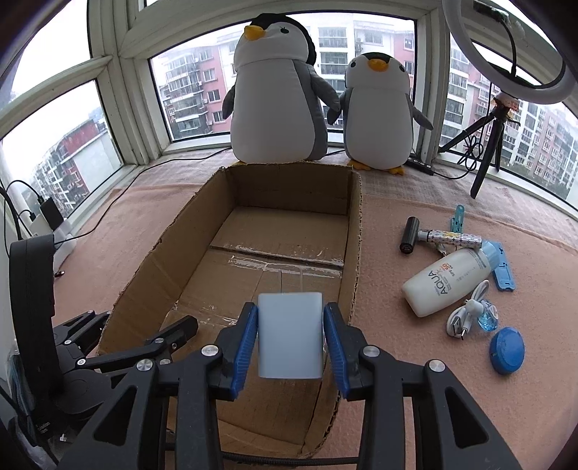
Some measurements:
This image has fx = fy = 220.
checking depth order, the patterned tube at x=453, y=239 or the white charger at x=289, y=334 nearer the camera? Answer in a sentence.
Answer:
The white charger is closer to the camera.
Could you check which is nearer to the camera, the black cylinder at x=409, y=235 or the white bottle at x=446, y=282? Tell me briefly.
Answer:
Closer: the white bottle
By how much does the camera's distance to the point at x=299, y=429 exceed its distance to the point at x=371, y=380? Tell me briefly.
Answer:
Close to 5.9 centimeters.
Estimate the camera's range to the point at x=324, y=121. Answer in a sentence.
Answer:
It's about 33.8 centimeters away.
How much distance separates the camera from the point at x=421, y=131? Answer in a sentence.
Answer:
It's roughly 34.0 centimeters from the lens.
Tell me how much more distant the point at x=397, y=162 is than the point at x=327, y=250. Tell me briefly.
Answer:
9.9 centimeters more distance.
